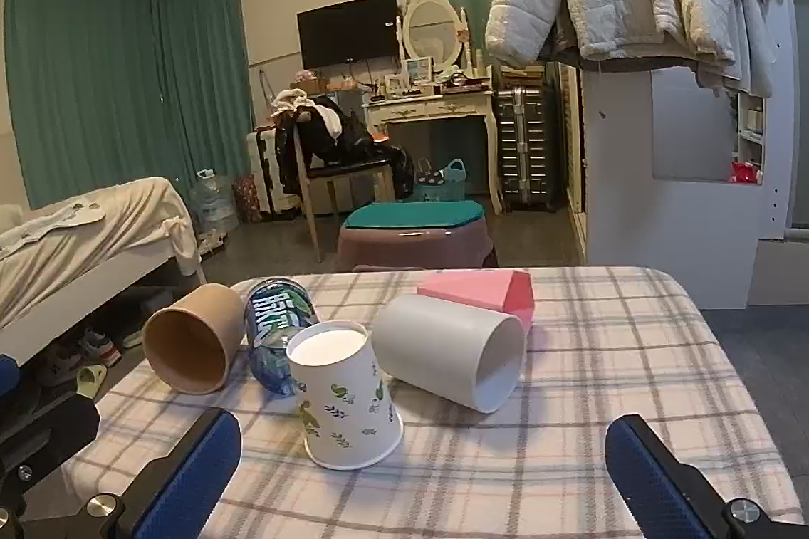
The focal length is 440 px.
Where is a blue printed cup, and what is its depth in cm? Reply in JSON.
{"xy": [276, 332], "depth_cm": 32.3}
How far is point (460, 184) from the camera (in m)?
2.148
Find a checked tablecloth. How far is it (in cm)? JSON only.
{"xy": [497, 493], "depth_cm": 24.0}
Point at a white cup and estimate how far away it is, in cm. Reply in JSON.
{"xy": [451, 354], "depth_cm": 28.8}
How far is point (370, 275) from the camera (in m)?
0.559
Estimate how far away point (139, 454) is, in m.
0.286
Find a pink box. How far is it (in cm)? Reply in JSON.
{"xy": [483, 293], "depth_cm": 36.3}
